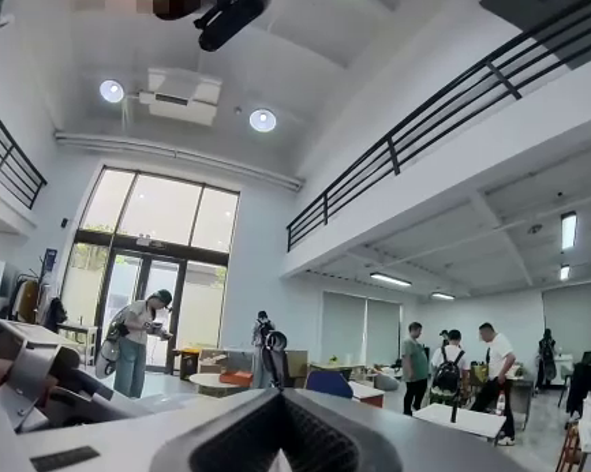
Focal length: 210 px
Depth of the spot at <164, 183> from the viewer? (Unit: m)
about 4.41 metres
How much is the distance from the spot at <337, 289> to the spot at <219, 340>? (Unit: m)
about 3.14 metres
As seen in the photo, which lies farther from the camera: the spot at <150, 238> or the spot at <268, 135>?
the spot at <268, 135>
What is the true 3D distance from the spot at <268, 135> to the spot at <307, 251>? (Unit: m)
about 2.98 metres
